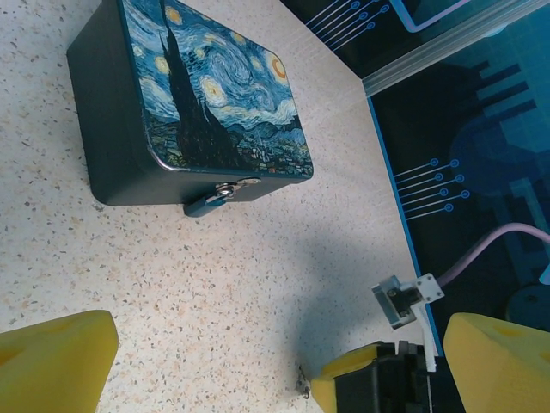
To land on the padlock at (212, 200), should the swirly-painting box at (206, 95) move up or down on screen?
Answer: down
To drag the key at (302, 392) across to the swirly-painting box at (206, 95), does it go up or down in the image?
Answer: up
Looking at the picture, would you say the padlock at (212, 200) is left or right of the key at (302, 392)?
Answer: left
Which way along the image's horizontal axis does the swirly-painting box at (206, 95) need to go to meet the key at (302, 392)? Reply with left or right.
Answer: right
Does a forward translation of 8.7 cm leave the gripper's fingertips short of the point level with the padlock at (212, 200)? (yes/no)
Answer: yes
